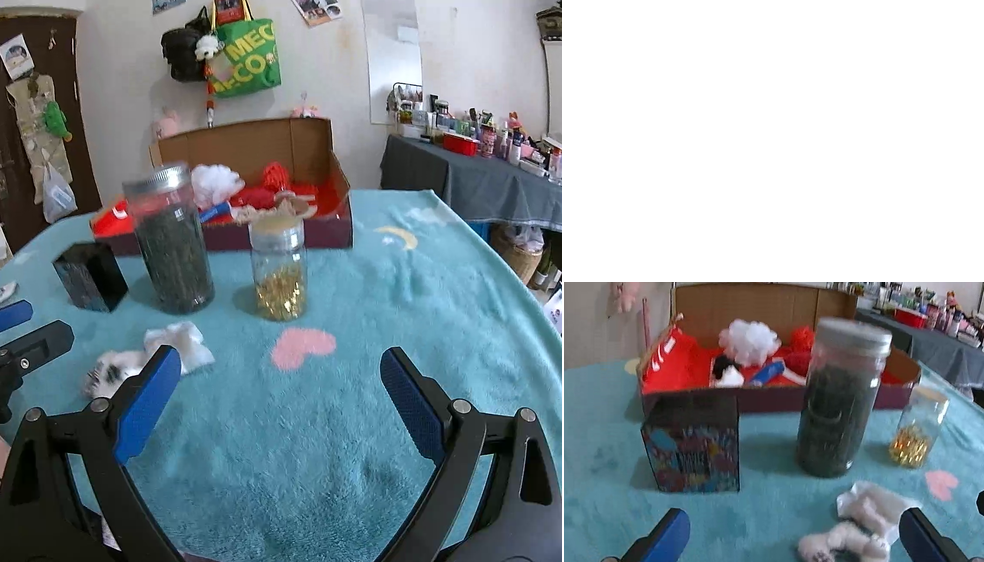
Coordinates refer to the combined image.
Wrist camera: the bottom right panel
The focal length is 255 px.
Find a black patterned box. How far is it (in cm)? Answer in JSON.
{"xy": [693, 442], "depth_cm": 16.2}
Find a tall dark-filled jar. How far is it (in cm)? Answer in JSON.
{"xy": [840, 398], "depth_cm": 17.9}
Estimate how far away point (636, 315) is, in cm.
106.1
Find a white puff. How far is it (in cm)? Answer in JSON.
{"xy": [749, 346], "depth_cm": 37.5}
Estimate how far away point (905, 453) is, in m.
0.242
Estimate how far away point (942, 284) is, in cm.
132.2
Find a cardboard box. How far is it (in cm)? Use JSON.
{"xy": [750, 304], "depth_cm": 44.0}
